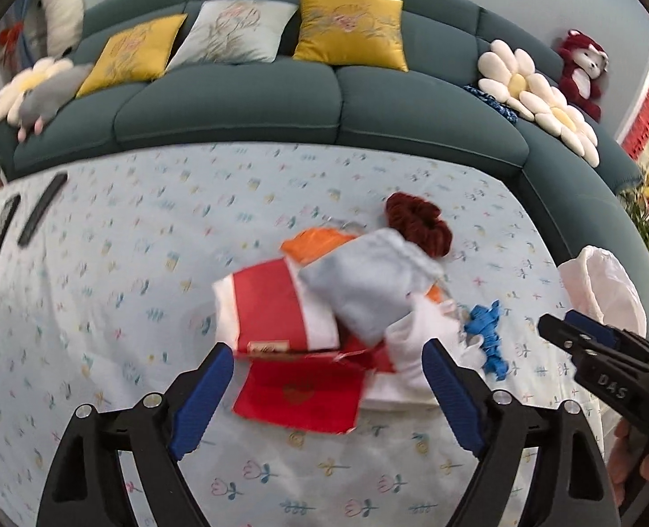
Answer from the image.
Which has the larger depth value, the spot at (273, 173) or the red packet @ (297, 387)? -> The spot at (273, 173).
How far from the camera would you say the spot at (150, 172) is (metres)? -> 0.310 metres.
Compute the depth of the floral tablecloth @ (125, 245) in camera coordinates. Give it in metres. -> 0.242 metres.
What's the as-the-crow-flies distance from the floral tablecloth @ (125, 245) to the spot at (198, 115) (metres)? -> 0.554 metres.
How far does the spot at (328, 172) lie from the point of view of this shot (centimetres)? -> 34.4 centimetres.
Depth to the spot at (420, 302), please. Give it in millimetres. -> 172 millimetres.
